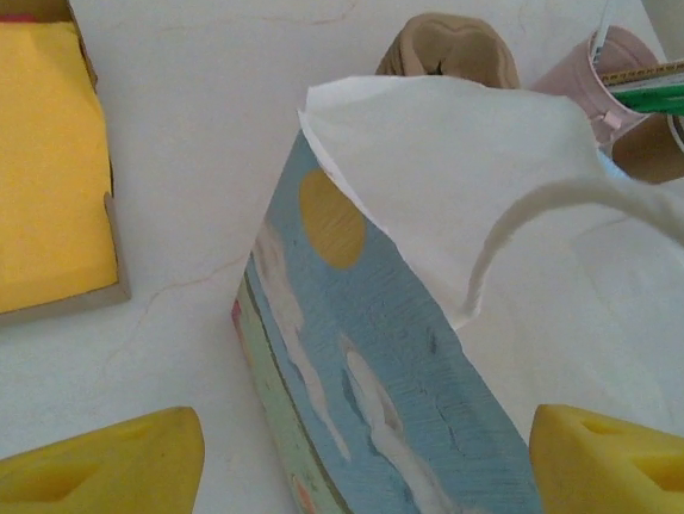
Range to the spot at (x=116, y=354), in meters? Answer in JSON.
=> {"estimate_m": 0.328}
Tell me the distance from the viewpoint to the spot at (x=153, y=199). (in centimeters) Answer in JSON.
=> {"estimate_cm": 36.2}
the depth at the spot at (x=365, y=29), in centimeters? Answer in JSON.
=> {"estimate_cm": 47.1}
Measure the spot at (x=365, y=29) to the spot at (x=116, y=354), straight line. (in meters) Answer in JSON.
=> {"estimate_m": 0.376}
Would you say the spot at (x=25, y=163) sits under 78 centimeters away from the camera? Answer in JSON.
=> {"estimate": true}
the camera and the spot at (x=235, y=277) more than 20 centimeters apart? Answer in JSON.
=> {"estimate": true}
